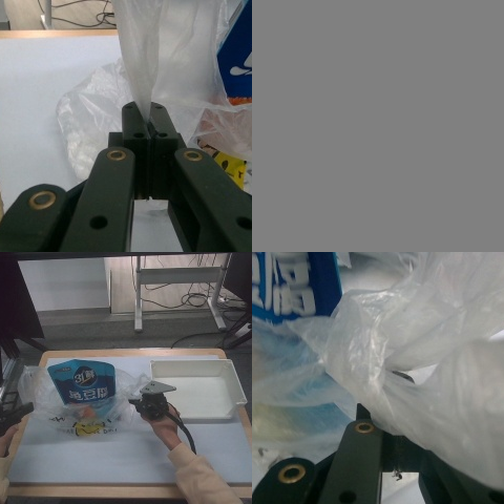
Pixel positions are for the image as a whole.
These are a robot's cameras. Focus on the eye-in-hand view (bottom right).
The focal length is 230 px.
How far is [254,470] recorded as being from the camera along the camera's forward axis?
0.191 metres

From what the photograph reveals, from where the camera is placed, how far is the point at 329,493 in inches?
1.97

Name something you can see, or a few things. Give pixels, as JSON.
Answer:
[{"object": "bunched film", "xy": [369, 362]}]

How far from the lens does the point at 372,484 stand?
2.11 inches

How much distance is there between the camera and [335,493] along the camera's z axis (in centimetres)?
5.1

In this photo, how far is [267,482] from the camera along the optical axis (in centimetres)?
5.2
